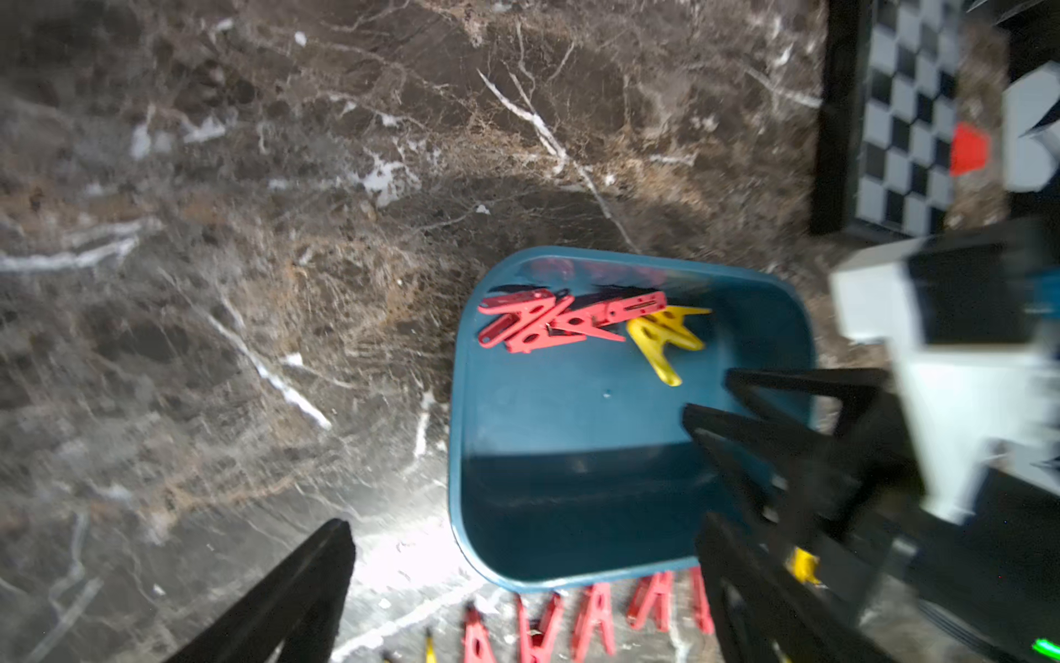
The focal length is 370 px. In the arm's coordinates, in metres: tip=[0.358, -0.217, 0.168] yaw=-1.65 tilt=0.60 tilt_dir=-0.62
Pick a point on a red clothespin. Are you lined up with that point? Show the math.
Red clothespin: at (594, 613)
Spot straight below the gripper: (460, 444)
Gap right in the picture ≈ 0.103 m
Gap up in the picture ≈ -0.132 m
Picture right, in the arm's axes = (cos(yaw), sin(yaw)) = (cos(-1.65), sin(-1.65)) = (-0.079, -0.997)
Picture up, in the arm's axes = (-sin(yaw), cos(yaw)) = (0.997, -0.079)
Move = gap right · picture right + gap up · picture up = 0.103 · (-0.079, -0.997) + (-0.132) · (0.997, -0.079) = (-0.140, -0.092) m
Target = tip + move = (0.358, -0.217) + (-0.140, -0.092) = (0.218, -0.309) m
Length of the move = √((-0.140)² + (-0.092)²) = 0.168 m
Lined up (within 0.02 m)? 0.168 ≥ 0.02, so no
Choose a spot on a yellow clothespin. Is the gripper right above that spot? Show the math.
Yellow clothespin: at (653, 330)
Spot straight below the gripper: (460, 444)
Gap right in the picture ≈ 0.149 m
Gap up in the picture ≈ 0.051 m
Picture right, in the arm's axes = (cos(yaw), sin(yaw)) = (cos(-1.65), sin(-1.65)) = (-0.079, -0.997)
Picture up, in the arm's axes = (-sin(yaw), cos(yaw)) = (0.997, -0.079)
Move = gap right · picture right + gap up · picture up = 0.149 · (-0.079, -0.997) + 0.051 · (0.997, -0.079) = (0.039, -0.153) m
Target = tip + move = (0.358, -0.217) + (0.039, -0.153) = (0.397, -0.370) m
Length of the move = √(0.039² + (-0.153)²) = 0.158 m
Lined up (within 0.02 m)? 0.158 ≥ 0.02, so no
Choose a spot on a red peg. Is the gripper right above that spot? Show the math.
Red peg: at (542, 641)
Spot straight below the gripper: (460, 444)
Gap right in the picture ≈ 0.065 m
Gap up in the picture ≈ -0.142 m
Picture right, in the arm's axes = (cos(yaw), sin(yaw)) = (cos(-1.65), sin(-1.65)) = (-0.079, -0.997)
Picture up, in the arm's axes = (-sin(yaw), cos(yaw)) = (0.997, -0.079)
Move = gap right · picture right + gap up · picture up = 0.065 · (-0.079, -0.997) + (-0.142) · (0.997, -0.079) = (-0.147, -0.054) m
Target = tip + move = (0.358, -0.217) + (-0.147, -0.054) = (0.211, -0.271) m
Length of the move = √((-0.147)² + (-0.054)²) = 0.157 m
Lined up (within 0.02 m)? 0.157 ≥ 0.02, so no
